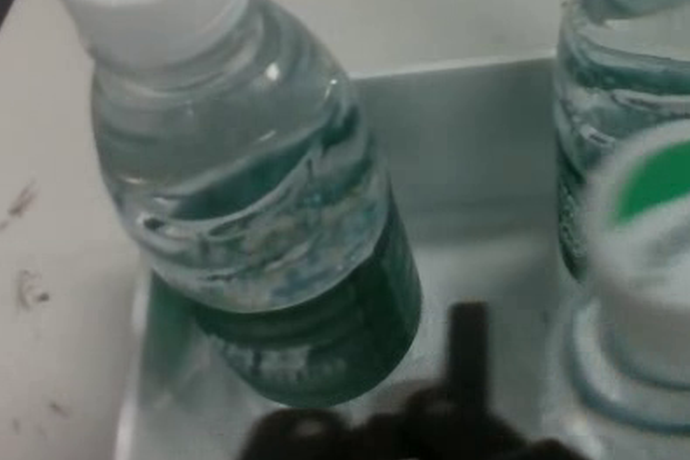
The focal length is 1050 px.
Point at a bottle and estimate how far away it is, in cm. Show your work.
Location: (248, 186)
Opposite edges: (109, 190), (354, 92)
Apparent size = sqrt((354 - 109)**2 + (190 - 92)**2) = 264 px
Physical size ~ 5.4 cm
Distance from the camera = focal length * physical size / apparent size = 1050 * 5.4 / 264 = 21.5 cm
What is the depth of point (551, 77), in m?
0.31
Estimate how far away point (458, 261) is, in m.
0.35
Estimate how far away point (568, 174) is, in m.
0.27
